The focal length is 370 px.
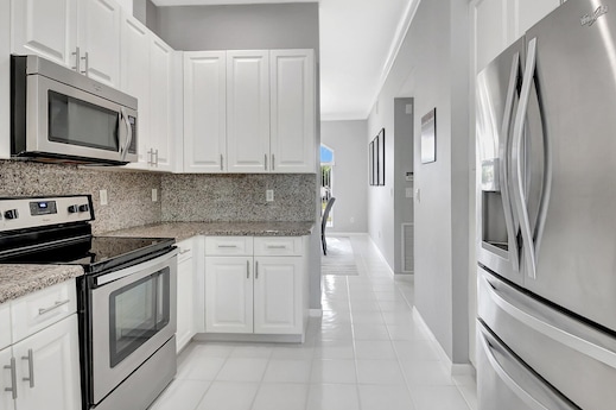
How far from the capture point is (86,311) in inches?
64.0

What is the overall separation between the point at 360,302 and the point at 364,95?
4.27m

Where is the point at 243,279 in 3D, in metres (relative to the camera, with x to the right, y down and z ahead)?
(-0.49, 0.57, 2.89)

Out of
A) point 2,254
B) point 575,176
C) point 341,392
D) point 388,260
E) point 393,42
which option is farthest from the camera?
point 388,260

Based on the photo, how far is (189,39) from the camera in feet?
11.1

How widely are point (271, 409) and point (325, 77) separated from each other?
4859 mm

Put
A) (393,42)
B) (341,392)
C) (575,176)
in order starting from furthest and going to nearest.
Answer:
(393,42)
(341,392)
(575,176)

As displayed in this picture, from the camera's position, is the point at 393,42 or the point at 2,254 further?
the point at 393,42

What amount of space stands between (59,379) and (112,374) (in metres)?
0.27

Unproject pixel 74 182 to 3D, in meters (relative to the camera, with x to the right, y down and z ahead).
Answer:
(-1.46, -0.15, 2.37)

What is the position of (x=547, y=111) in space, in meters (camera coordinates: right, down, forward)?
(0.72, -0.28, 1.06)

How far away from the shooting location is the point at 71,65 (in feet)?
6.36

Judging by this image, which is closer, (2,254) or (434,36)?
(2,254)

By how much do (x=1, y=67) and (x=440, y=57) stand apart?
2.46m

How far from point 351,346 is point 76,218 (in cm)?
210

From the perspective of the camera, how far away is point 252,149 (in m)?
3.12

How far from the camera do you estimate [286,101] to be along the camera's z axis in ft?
10.1

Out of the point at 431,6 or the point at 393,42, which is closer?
the point at 431,6

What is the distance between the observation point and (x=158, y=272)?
2.21m

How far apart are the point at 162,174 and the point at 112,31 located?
139cm

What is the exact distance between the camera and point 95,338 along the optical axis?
166cm

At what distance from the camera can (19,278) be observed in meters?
1.39

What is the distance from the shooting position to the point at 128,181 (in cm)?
299
